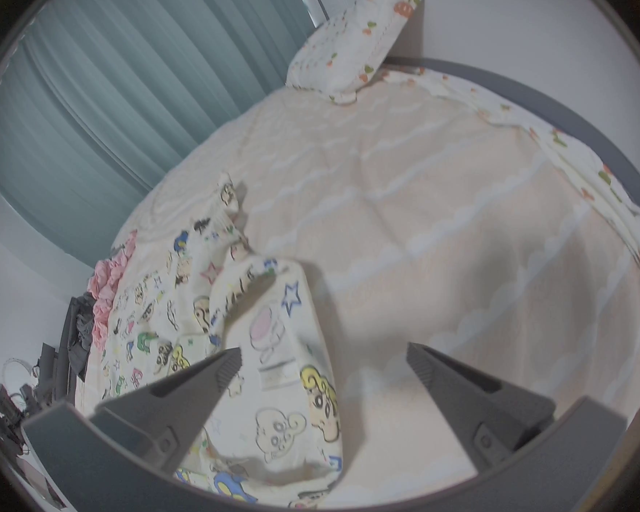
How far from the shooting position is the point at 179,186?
0.568 m

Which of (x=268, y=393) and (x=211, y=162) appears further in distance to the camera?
(x=211, y=162)

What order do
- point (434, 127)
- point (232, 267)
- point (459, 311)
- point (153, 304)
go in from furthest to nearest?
1. point (153, 304)
2. point (434, 127)
3. point (232, 267)
4. point (459, 311)

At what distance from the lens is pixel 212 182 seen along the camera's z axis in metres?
0.387

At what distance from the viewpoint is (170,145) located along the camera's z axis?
100.2 cm

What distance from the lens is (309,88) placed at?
1.651ft

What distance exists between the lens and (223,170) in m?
0.396

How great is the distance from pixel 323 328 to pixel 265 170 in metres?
0.278

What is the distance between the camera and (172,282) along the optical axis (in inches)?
9.81

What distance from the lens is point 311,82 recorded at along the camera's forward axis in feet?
1.501

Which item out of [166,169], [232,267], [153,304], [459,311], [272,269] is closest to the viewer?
[459,311]

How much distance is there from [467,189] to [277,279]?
20.2cm

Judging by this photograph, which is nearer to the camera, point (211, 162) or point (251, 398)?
point (251, 398)

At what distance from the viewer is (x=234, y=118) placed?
3.425 ft

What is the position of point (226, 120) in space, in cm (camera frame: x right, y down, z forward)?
(-64.6, -93.3, 103.7)

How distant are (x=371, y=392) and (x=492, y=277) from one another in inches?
4.73

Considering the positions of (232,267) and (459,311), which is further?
(232,267)

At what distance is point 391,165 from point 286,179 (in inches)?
5.68

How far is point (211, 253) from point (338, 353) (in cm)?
17.1

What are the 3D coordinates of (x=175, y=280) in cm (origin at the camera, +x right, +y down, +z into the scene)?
(-19.9, 3.4, 21.8)

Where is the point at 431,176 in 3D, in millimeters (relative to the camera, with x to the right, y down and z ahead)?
(119, -84, 173)

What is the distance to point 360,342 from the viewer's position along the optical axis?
0.124 meters

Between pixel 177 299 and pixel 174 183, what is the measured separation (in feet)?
2.421
